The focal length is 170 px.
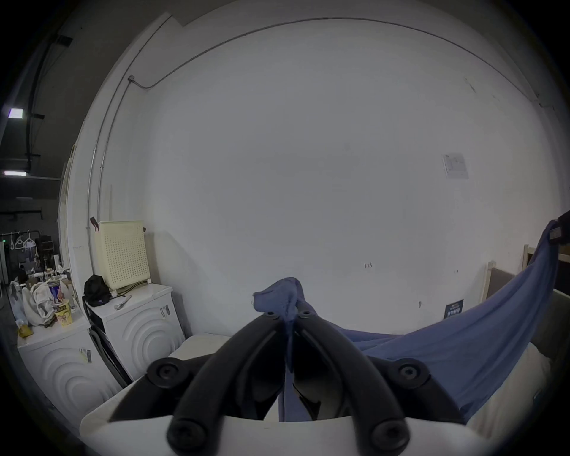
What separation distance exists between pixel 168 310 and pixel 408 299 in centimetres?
150.1

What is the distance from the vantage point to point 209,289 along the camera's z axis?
1.017m

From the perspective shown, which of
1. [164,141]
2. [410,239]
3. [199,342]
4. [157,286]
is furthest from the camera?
[164,141]

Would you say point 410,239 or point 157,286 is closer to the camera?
point 410,239

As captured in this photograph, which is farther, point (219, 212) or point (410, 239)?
point (219, 212)

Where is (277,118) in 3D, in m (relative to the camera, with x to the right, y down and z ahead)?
(-0.047, -0.654, 0.871)

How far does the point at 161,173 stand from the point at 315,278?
55.68 inches

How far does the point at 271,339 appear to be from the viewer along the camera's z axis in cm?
7.0

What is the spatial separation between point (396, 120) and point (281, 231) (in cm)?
93.9

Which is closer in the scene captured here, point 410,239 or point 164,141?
point 410,239

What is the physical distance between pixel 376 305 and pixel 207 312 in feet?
3.607

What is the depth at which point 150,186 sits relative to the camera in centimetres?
115.7

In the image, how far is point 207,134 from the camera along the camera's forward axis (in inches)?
39.09

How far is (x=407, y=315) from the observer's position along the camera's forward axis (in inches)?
28.67

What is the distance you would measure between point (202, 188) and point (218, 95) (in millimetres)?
763

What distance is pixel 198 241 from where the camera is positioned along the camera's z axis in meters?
1.023

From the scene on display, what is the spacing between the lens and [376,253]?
776 millimetres

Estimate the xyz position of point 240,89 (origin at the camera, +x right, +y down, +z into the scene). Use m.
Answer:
(-0.320, -1.003, 0.924)

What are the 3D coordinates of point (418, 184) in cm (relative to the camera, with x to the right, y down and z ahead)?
(71.2, -23.6, 70.6)

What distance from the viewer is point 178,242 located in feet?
3.522

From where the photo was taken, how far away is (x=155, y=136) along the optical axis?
3.796 feet

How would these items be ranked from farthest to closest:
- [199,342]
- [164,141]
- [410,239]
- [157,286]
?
[164,141], [157,286], [199,342], [410,239]

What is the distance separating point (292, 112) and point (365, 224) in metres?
0.757
